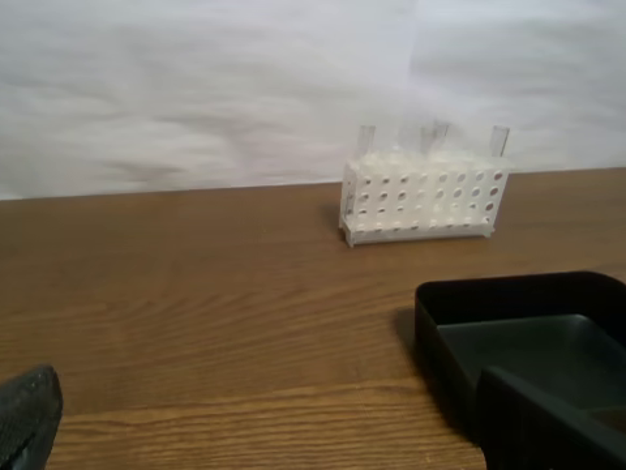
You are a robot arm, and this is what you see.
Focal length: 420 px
Relative to the gripper, the translucent white perforated plastic rack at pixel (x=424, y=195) is on the right.
The forward distance from the fingertips along the tool axis to the translucent white perforated plastic rack is 37 centimeters.
